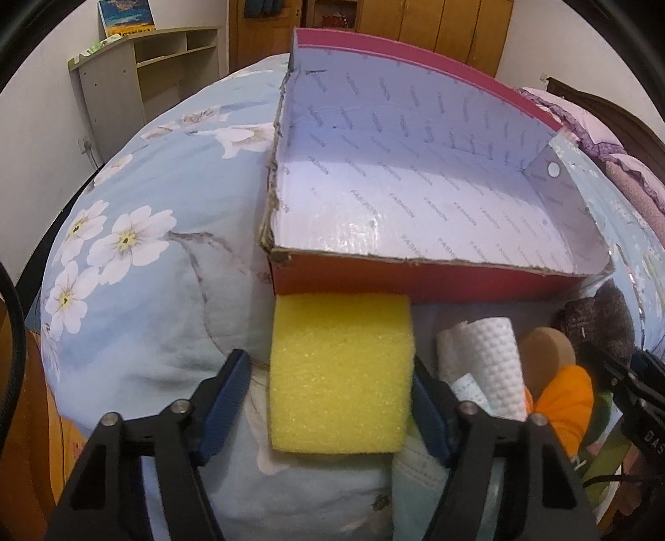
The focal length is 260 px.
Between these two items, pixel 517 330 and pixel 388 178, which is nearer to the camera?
pixel 517 330

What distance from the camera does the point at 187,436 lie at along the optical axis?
5.8cm

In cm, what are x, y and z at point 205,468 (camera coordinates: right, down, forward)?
(-5.4, 8.4, 7.8)

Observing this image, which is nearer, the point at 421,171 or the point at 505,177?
the point at 421,171

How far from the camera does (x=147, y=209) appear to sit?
14.1 cm

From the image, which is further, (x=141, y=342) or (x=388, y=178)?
(x=388, y=178)

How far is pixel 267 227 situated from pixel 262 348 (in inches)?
2.20

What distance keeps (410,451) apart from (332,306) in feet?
0.221

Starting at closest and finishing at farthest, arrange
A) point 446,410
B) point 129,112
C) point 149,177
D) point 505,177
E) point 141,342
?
point 446,410
point 141,342
point 149,177
point 505,177
point 129,112

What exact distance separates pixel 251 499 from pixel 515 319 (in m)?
0.184

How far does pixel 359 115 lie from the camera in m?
0.197

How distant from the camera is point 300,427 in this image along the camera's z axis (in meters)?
0.080

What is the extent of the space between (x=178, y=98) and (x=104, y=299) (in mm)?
2257

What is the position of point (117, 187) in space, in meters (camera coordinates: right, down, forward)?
(-0.178, -0.073, 0.155)

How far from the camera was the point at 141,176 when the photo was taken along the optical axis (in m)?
0.161

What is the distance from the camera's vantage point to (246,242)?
0.449 ft

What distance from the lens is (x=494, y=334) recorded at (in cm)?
8.9

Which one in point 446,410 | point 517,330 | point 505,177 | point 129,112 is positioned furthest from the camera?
point 129,112

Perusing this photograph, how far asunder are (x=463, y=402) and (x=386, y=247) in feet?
0.317

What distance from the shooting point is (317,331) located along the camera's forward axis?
99 mm

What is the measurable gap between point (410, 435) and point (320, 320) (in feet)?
0.196

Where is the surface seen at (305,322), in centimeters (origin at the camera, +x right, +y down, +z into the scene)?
(-1.1, 2.0, 10.1)

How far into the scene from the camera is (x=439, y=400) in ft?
0.251
